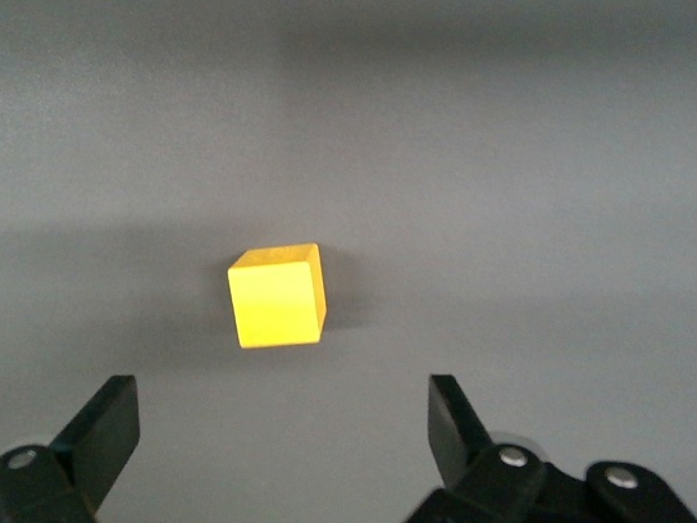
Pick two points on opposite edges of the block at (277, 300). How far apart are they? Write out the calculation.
True size ≈ 6.0 cm
Edges: (272, 248), (283, 345)
Size in pixels = √((283 − 272)² + (345 − 248)²) = 98 px
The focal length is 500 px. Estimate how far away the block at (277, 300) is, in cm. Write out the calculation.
Depth = focal length × true size / size in pixels = 500 × 6.0 / 98 = 30.6 cm
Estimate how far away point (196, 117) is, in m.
0.320
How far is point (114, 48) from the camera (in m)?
0.314
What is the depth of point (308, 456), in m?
0.358
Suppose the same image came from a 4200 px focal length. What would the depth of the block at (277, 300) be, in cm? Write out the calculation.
Depth = focal length × true size / size in pixels = 4200 × 6.0 / 98 = 257.1 cm
